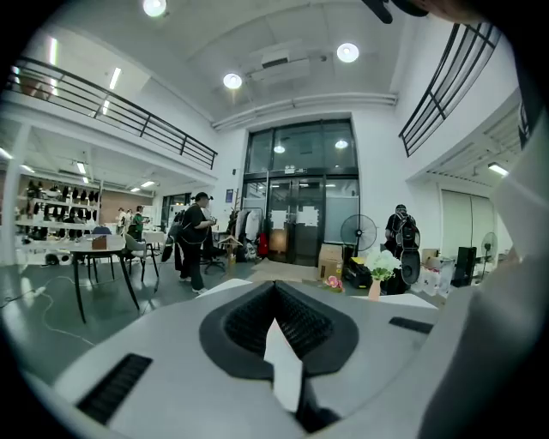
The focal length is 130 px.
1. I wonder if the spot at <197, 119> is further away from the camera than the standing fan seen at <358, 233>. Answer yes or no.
yes
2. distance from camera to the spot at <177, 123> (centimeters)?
311.6 centimeters
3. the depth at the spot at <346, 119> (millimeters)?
3524 millimeters
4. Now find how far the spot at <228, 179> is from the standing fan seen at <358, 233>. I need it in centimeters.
441.1 centimeters
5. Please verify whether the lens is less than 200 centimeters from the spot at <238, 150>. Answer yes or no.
no
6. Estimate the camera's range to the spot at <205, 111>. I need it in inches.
156.2 inches
